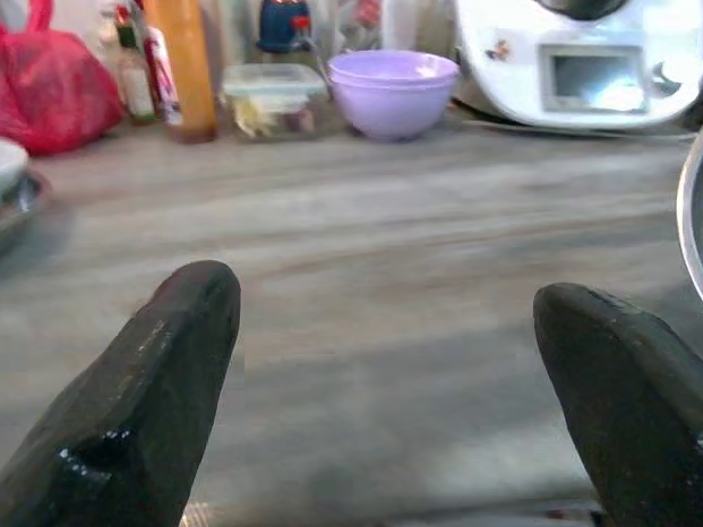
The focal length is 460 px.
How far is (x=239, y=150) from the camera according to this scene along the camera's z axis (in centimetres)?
47.3

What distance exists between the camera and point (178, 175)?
16.23 inches

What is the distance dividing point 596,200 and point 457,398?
268mm

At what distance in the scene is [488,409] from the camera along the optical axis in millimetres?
187

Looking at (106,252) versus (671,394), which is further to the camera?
(106,252)

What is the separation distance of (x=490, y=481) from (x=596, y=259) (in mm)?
188

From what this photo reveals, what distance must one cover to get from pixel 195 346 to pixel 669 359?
0.072 meters

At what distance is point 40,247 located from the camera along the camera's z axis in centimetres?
29.8

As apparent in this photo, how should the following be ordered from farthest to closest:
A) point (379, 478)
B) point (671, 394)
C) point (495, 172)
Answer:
point (495, 172), point (379, 478), point (671, 394)

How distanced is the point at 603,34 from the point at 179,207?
50.3 cm

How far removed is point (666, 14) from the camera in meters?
0.527

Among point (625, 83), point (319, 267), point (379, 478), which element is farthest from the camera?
point (625, 83)

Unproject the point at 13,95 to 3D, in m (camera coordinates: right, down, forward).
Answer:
(-0.309, -0.153, 0.424)

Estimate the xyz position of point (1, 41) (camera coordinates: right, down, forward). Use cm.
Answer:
(-32.2, -20.5, 43.0)

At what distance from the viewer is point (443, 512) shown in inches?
6.01

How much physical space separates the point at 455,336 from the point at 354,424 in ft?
0.238

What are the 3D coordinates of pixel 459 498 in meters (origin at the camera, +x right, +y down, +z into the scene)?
(0.037, 0.080, 0.156)

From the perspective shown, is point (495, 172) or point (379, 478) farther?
point (495, 172)

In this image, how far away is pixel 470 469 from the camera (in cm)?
16.4

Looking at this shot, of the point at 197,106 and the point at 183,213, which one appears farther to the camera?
the point at 197,106

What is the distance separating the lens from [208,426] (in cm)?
8.5

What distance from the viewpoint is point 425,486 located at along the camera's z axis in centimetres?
15.9

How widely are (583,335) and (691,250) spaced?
0.153 m
